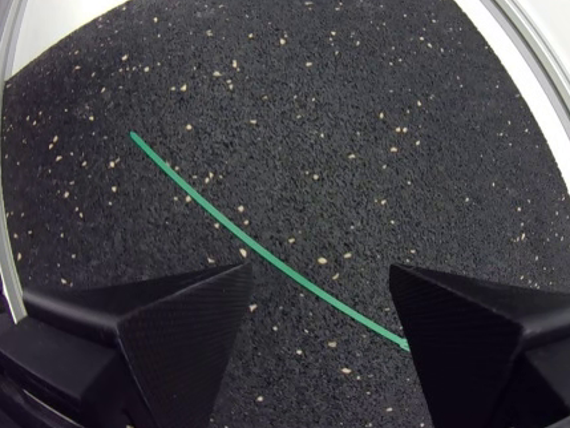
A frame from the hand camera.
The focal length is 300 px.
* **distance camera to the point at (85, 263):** 21.7 cm
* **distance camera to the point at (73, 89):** 23.7 cm
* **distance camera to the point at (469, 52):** 26.1 cm
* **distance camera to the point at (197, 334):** 7.4 cm
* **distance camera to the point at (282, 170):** 23.4 cm
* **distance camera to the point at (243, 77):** 24.4 cm
